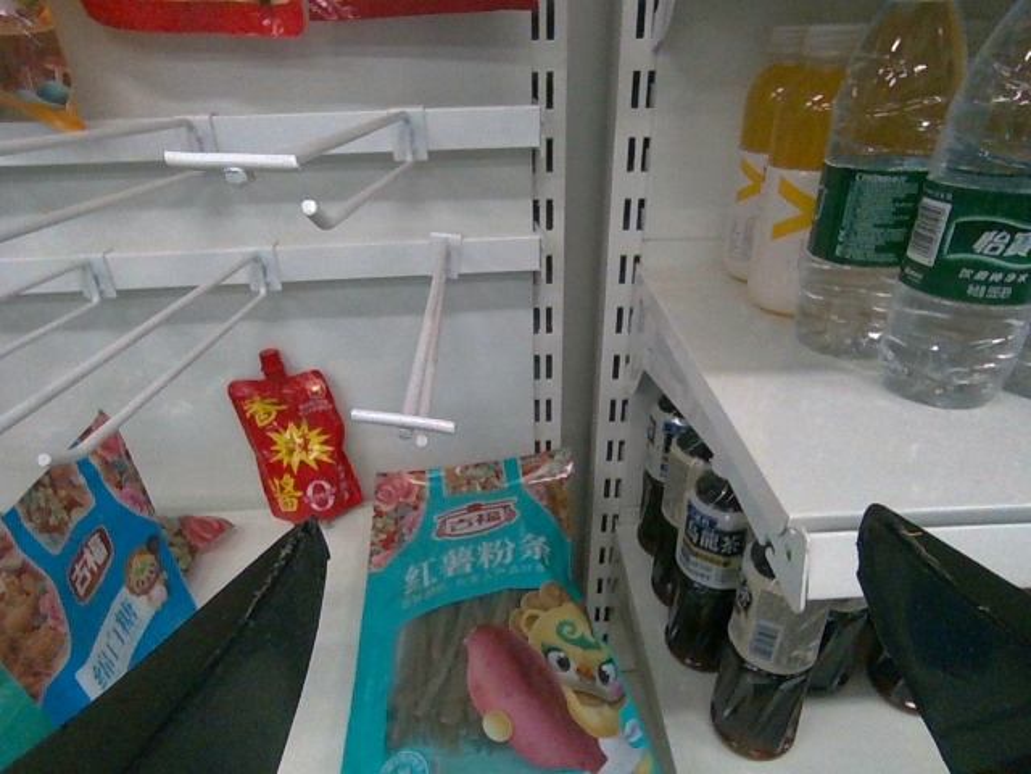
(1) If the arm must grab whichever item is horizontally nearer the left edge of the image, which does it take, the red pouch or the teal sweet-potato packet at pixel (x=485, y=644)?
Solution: The red pouch
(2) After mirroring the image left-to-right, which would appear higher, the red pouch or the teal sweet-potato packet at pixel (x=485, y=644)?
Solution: The red pouch
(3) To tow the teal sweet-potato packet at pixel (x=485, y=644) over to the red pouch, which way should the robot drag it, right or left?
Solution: Left
